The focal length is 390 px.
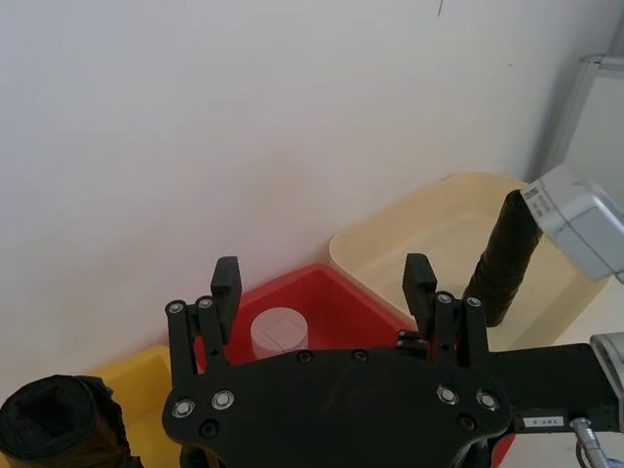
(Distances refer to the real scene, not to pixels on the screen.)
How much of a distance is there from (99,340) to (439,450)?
0.30m

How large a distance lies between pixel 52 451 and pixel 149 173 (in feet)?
0.61

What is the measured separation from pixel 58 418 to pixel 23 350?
0.396 ft

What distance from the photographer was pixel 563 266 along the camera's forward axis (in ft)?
1.83

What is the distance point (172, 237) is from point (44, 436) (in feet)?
0.56

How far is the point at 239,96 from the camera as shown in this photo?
1.034 feet

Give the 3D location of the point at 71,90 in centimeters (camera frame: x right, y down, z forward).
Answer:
(-14.7, -8.9, 23.4)

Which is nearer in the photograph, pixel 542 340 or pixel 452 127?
pixel 542 340

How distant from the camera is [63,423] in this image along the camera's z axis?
0.18 metres

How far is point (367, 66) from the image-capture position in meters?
0.40

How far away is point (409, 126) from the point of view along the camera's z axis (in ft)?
1.63

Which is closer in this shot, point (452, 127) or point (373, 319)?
point (373, 319)

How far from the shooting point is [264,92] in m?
0.33

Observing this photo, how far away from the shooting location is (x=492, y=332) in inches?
17.81

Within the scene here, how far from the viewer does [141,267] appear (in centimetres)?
31.1

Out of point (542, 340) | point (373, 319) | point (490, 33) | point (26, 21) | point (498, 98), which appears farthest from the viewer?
point (498, 98)

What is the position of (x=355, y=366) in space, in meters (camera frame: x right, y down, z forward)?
(0.013, 0.037, 0.110)

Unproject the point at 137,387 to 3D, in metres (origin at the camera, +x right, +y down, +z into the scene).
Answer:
(-0.147, 0.129, 0.324)

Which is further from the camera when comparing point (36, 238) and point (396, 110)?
point (396, 110)

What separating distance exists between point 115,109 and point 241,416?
0.23m

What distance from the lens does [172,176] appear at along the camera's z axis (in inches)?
11.84

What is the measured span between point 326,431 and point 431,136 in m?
0.51

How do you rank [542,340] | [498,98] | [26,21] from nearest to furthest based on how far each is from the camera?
1. [26,21]
2. [542,340]
3. [498,98]
